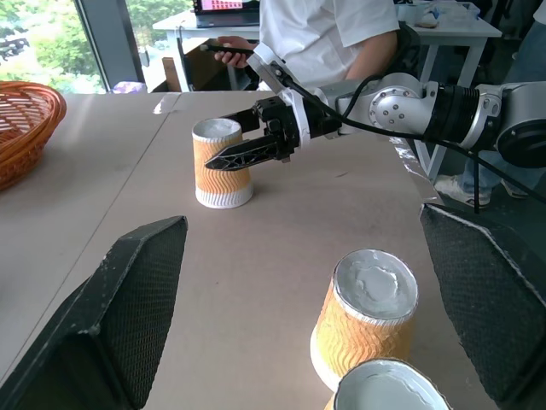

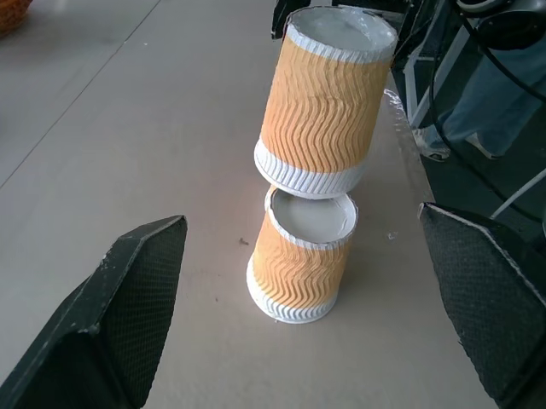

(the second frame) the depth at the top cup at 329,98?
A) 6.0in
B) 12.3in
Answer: A
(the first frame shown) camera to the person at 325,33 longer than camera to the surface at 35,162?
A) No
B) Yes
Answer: B
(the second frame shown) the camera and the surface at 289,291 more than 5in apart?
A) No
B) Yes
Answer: B
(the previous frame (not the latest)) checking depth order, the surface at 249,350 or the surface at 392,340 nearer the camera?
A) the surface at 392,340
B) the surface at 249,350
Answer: A
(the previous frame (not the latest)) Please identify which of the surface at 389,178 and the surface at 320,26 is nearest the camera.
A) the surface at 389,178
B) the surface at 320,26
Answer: A
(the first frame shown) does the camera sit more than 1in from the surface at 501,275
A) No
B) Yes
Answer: B
